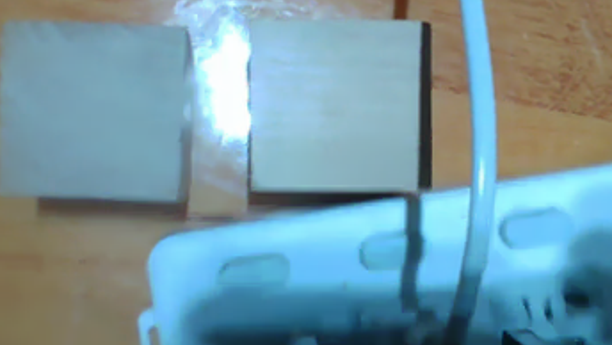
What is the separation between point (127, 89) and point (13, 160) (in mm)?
35

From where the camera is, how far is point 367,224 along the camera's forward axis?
0.773ft

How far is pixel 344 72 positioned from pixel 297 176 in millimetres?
31

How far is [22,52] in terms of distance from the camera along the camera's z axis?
209mm

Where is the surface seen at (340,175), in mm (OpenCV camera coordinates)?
(10, 1, 221)

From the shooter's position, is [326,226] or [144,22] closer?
[326,226]

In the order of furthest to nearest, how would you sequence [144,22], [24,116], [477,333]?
[144,22] > [477,333] > [24,116]

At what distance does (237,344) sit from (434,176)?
0.311 feet

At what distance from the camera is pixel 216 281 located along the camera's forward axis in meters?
0.219

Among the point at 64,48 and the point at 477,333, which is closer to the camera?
the point at 64,48

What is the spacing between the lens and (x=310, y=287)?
8.99 inches

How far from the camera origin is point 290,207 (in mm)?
268

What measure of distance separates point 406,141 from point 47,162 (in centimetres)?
9.7

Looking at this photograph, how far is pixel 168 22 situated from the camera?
10.44 inches

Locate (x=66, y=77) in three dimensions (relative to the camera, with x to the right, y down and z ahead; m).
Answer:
(-0.063, -0.025, 0.211)

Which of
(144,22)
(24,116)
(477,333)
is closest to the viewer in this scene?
(24,116)

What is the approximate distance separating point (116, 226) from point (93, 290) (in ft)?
0.073

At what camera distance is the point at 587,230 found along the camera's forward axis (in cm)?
23.9

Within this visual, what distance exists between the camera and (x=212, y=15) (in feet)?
0.874

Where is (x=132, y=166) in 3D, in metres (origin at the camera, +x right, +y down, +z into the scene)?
(-0.046, -0.002, 0.213)

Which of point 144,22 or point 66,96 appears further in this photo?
point 144,22

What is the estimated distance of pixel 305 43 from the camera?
219mm

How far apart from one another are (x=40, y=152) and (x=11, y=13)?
7.4 centimetres
